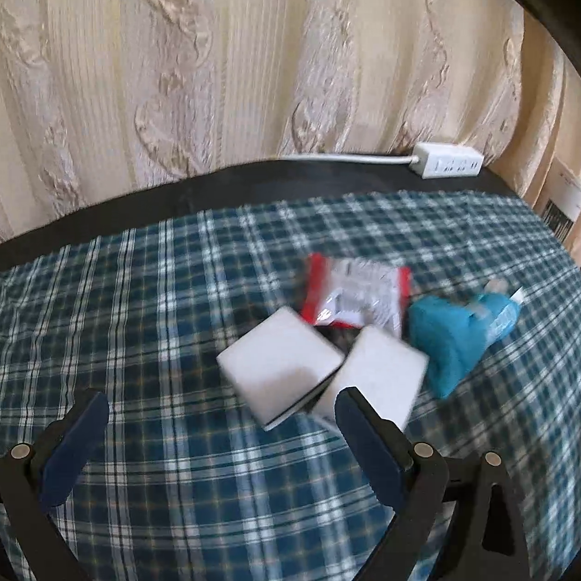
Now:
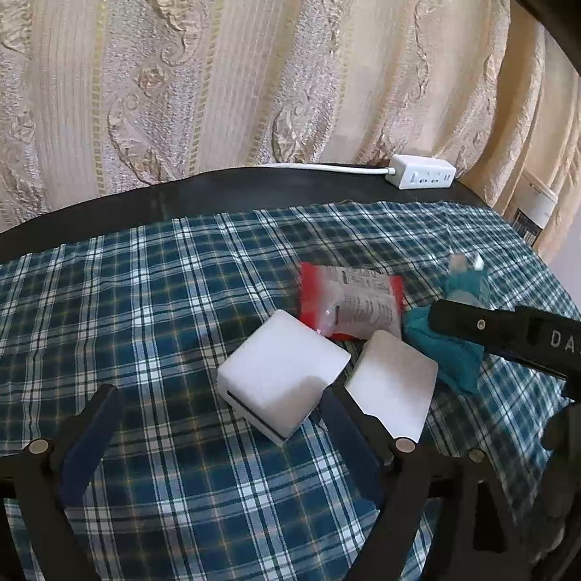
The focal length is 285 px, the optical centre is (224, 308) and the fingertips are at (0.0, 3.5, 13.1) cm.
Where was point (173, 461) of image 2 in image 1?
[182, 426]
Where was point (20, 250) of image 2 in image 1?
[60, 243]
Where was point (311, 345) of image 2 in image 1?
[305, 340]
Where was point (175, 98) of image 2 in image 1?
[195, 99]
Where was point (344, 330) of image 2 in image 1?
[344, 319]
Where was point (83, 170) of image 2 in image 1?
[115, 168]
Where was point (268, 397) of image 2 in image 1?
[261, 386]
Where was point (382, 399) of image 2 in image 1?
[371, 390]
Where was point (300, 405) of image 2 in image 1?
[293, 393]
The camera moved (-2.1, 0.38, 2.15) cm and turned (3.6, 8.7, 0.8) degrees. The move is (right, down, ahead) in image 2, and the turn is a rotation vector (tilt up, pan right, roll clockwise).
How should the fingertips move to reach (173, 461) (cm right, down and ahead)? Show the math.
In image 1: (182, 426)
Lens distortion: too large to triangulate
Depth ≈ 12.2 cm
Right of the camera ≈ -2.4 cm
Down from the camera ≈ 7.4 cm
Offset = (right, down, depth) - fingertips = (-2.4, 7.4, 12.2) - (0.0, 3.5, 13.1) = (-2.4, 3.9, -0.9) cm
If I closed now, would that point be between the fingertips? no
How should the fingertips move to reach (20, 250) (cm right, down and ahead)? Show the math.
In image 1: (60, 243)
Lens distortion: too large to triangulate
Depth ≈ 22.8 cm
Right of the camera ≈ -20.4 cm
Down from the camera ≈ -5.8 cm
Offset = (right, down, depth) - fingertips = (-20.4, -5.8, 22.8) - (0.0, 3.5, 13.1) = (-20.4, -9.3, 9.7) cm
If I closed now, would that point be between the fingertips? no
